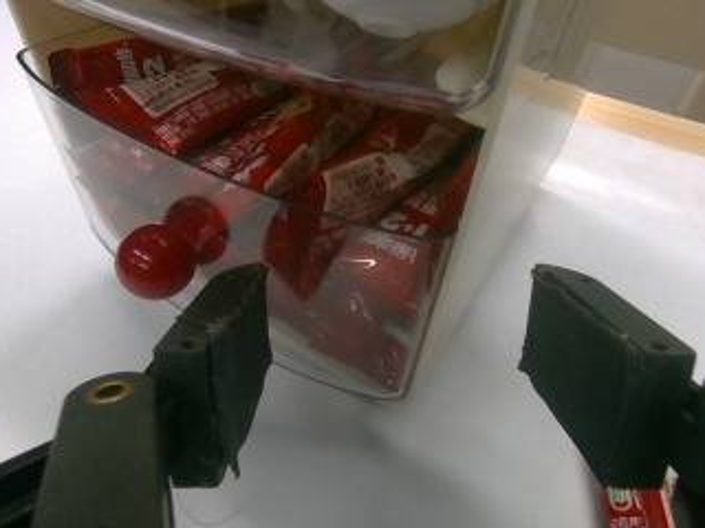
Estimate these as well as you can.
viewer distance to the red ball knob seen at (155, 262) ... 10.5 cm
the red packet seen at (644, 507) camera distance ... 10.6 cm
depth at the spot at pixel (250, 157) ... 12.7 cm
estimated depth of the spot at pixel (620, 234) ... 21.4 cm
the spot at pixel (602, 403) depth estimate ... 7.3 cm
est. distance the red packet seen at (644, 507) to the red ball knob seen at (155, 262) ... 12.2 cm
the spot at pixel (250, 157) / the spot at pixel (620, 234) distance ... 17.2 cm
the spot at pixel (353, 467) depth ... 13.5 cm
